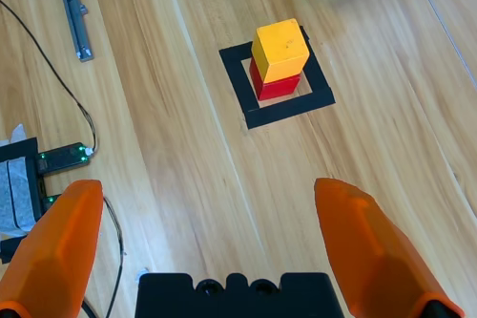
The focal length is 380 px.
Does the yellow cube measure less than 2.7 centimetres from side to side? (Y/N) N
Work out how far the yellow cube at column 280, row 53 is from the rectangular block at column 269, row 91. 5.9 centimetres
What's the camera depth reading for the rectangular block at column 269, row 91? 39.7 centimetres
